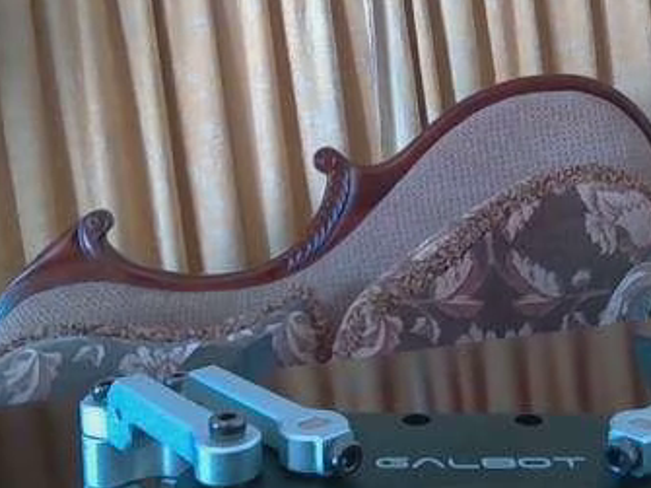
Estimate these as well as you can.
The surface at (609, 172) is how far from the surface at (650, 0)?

Approx. 100.7 centimeters

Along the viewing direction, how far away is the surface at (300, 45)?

Approx. 227.3 centimeters

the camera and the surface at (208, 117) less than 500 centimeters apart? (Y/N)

Y

